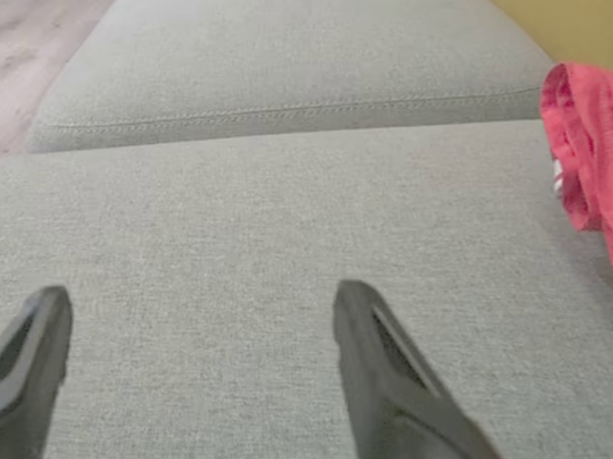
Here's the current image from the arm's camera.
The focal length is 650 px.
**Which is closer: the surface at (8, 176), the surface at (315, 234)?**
The surface at (315, 234)

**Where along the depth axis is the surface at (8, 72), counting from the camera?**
~1.877 m

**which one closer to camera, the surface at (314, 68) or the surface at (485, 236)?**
The surface at (485, 236)

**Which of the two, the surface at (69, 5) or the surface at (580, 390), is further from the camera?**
The surface at (69, 5)

